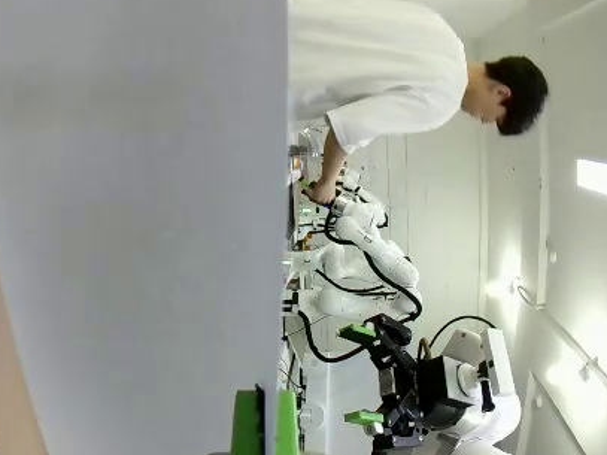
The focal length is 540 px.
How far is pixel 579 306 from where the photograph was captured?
11.155 ft

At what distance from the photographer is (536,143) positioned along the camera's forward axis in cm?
407.1

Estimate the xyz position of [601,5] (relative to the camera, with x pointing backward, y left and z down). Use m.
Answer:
(-2.825, -1.877, -1.417)

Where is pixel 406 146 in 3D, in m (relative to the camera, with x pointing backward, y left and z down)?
(-5.183, -1.012, -0.796)

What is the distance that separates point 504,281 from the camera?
15.980 ft

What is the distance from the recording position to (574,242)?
11.443 ft

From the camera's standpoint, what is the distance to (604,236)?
3.058 meters

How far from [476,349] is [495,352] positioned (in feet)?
0.078

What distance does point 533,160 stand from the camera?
13.697ft

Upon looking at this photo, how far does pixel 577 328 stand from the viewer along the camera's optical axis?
341.9 centimetres

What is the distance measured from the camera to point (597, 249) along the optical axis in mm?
3151

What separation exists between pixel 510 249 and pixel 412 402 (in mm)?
4568

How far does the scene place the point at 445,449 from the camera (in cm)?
64.3

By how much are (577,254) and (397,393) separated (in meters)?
3.405

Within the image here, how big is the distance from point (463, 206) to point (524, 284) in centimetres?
106.3

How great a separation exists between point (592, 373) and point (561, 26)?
241.1 cm

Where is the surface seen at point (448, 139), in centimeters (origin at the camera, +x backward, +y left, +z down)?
(-512.6, -142.3, -87.5)

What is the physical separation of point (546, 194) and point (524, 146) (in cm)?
57.0

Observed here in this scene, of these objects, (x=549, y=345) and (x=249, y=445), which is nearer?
(x=249, y=445)
